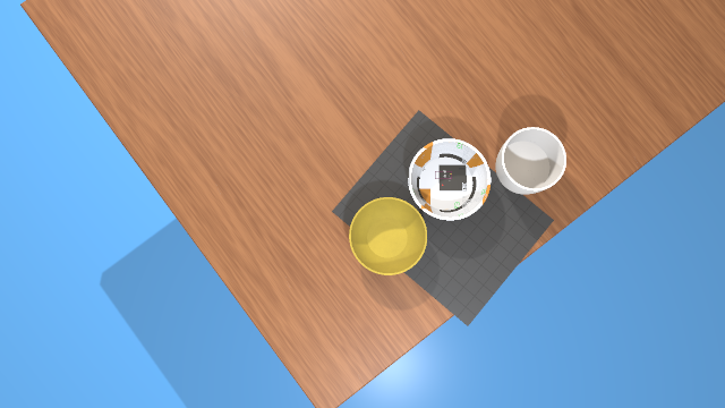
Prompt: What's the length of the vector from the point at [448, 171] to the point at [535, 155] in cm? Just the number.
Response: 15

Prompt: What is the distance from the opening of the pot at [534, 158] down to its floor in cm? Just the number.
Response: 7

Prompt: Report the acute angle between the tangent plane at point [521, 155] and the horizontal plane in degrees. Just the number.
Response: 0

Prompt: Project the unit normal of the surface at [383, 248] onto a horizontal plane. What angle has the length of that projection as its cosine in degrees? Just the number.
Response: 89

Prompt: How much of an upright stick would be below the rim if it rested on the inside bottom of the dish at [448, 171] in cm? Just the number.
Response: 4

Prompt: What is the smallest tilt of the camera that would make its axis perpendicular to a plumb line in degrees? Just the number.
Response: 82

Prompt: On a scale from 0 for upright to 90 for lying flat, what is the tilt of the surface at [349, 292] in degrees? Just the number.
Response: 90

